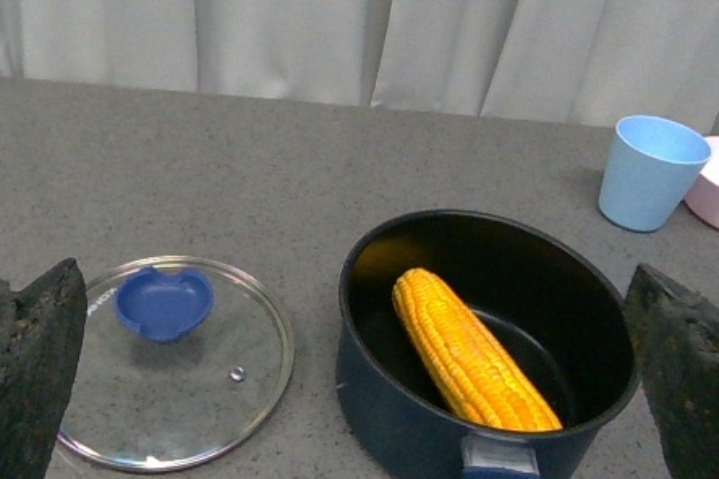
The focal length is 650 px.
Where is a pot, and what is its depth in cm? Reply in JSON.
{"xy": [544, 301], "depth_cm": 42.9}
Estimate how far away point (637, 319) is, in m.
0.096
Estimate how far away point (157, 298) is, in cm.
40.4
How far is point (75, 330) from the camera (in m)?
0.093
